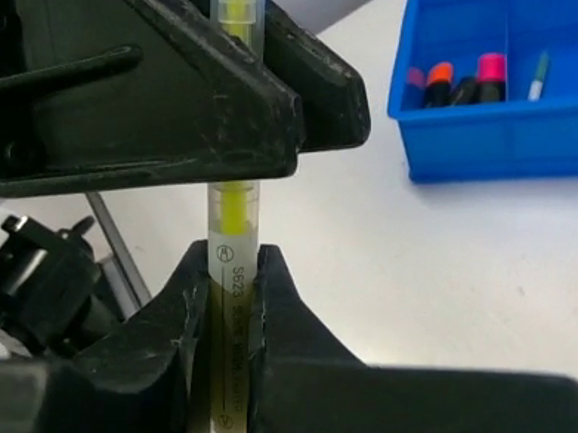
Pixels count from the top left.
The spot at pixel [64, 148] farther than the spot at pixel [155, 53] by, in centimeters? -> 2.4
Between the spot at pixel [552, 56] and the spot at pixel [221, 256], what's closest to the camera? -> spot at pixel [221, 256]
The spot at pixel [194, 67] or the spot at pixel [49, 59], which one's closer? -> spot at pixel [194, 67]
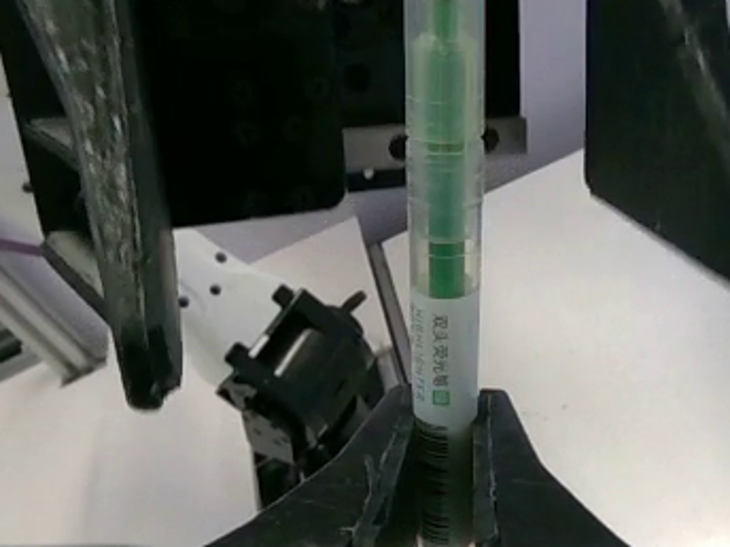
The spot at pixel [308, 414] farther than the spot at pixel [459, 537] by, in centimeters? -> 40.8
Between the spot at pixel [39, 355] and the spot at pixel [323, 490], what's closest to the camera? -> spot at pixel [323, 490]
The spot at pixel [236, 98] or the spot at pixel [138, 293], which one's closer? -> spot at pixel [138, 293]
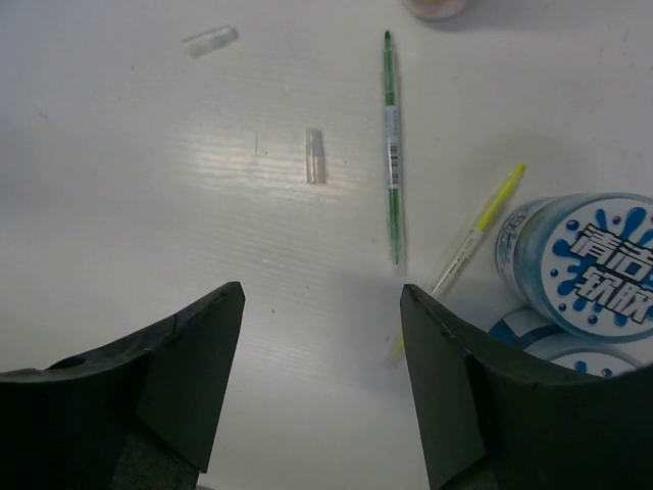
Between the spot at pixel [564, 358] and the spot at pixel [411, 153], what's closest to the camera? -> spot at pixel [564, 358]
